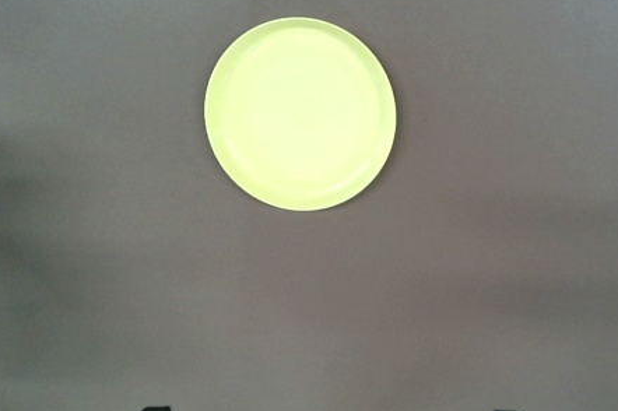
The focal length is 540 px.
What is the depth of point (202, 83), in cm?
52.9
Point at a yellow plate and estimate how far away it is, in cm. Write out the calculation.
Pixel: (301, 102)
Edges: (299, 18), (299, 210)
Size in the image = 210 - 18 = 192 px
Physical size ≈ 18.5 cm
Distance = focal length * physical size / size in the image = 540 * 18.5 / 192 = 52.0 cm
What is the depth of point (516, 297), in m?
0.600
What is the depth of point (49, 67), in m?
0.524
